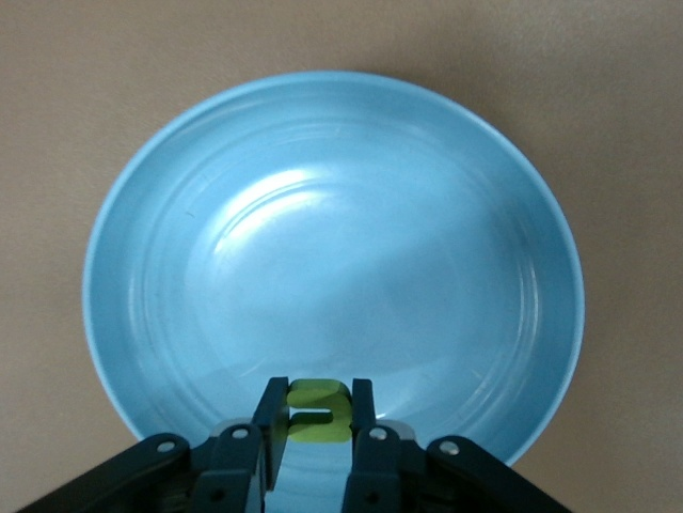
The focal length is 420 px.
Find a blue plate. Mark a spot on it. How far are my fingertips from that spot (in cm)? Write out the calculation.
Where the fingertips would meet: pixel (318, 417), depth ~ 16.4 cm
Blue plate: pixel (337, 224), depth ~ 17.6 cm
Ahead = object depth - fingertip depth = 17.6 - 16.4 = 1.2 cm
Right of the fingertips ~ 0.7 cm
Down from the fingertips ~ -7.8 cm
Total distance = sqrt(ahead**2 + right**2 + down**2) = sqrt(1.2**2 + 0.7**2 + (-7.8)**2) = 7.9 cm
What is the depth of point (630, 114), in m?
0.162
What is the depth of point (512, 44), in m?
0.156
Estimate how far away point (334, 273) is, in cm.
18.2
